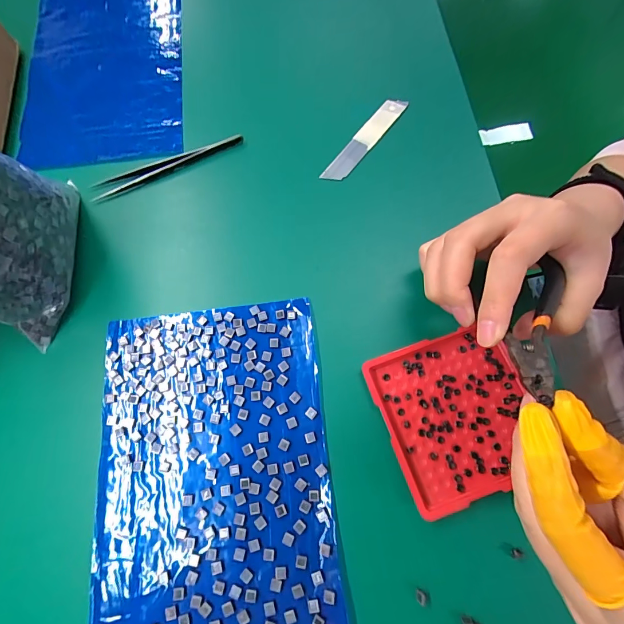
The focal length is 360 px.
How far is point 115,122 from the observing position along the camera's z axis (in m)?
0.316

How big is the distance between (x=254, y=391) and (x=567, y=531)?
0.175 meters

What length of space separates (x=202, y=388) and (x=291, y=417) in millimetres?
64

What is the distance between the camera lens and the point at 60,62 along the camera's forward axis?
33.8cm

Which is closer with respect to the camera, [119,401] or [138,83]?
[119,401]

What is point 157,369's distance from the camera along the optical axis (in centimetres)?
25.0

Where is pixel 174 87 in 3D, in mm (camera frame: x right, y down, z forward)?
(-128, -210, 332)

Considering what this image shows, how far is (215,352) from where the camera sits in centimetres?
25.2

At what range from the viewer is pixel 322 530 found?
215 mm

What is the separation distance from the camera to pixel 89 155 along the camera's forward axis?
30.7 centimetres

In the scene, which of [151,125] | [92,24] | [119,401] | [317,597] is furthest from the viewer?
[92,24]

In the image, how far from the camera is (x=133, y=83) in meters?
0.327

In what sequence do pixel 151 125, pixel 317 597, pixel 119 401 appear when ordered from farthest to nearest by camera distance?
pixel 151 125 > pixel 119 401 > pixel 317 597

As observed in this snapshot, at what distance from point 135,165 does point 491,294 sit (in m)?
0.292

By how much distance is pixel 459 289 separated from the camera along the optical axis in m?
0.188

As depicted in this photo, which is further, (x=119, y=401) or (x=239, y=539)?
(x=119, y=401)

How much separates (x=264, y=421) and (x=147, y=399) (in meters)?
0.083

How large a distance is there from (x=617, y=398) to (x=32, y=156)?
0.555 meters

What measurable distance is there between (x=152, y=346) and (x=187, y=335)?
26 mm

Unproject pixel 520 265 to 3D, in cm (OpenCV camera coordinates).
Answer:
(10.0, -2.2, 17.1)

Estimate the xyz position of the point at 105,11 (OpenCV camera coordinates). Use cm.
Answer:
(-20.5, -29.8, 35.1)

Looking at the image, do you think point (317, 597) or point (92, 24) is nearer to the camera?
point (317, 597)

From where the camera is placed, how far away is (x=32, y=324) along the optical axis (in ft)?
0.812
